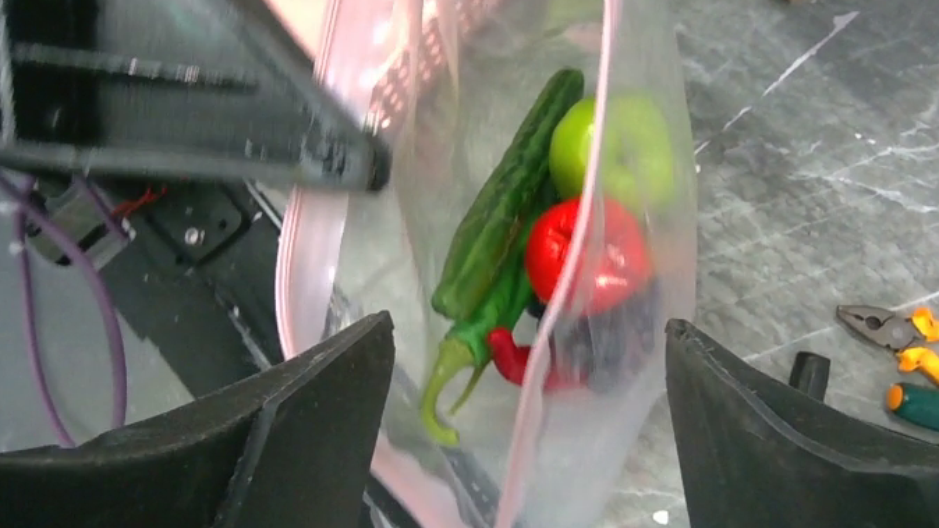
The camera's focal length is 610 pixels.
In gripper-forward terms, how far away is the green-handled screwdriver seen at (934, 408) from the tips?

It's 9.0 centimeters.

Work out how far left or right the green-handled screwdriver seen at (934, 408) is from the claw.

It's 25.2 centimeters right.

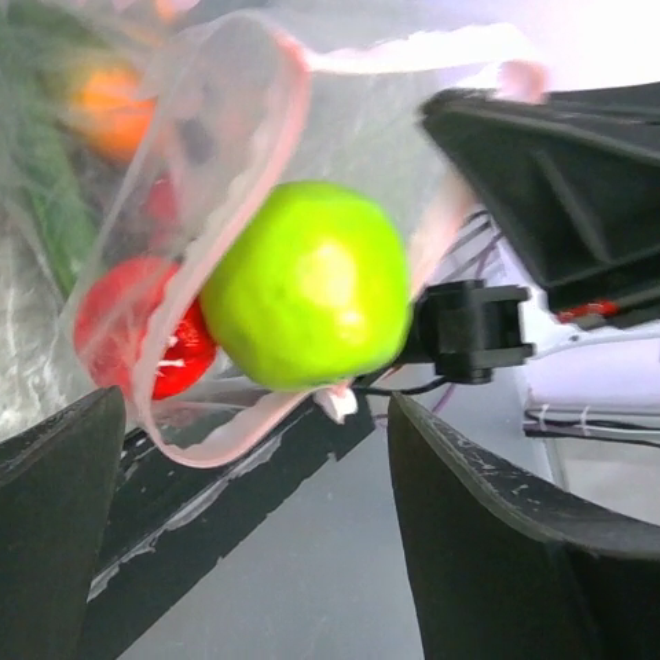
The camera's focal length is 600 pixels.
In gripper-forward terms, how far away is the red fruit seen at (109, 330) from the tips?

It's 6.0 centimeters.

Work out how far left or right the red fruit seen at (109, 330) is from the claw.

It's 5.9 centimeters left.

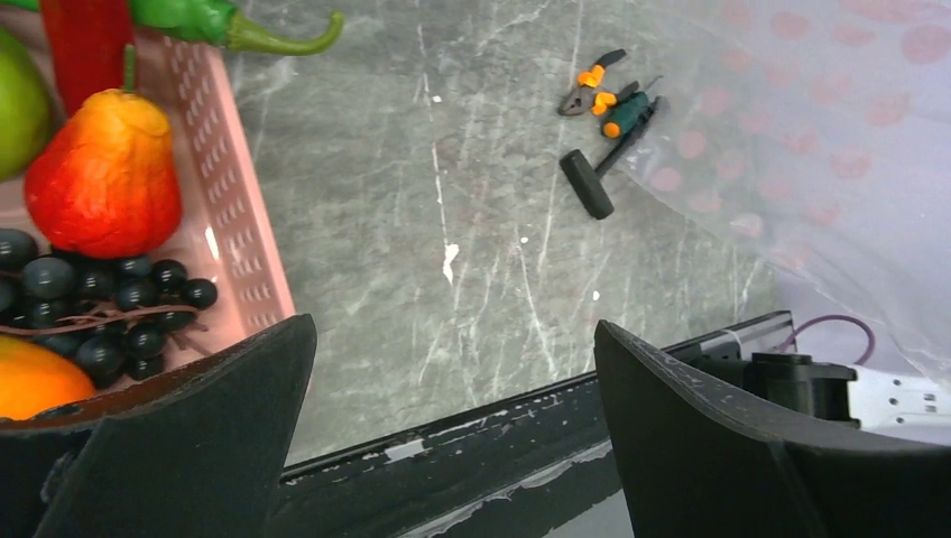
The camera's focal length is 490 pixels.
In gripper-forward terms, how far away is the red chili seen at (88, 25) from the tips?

It's 11.2 centimeters.

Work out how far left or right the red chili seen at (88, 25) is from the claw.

It's 14.7 centimeters left.

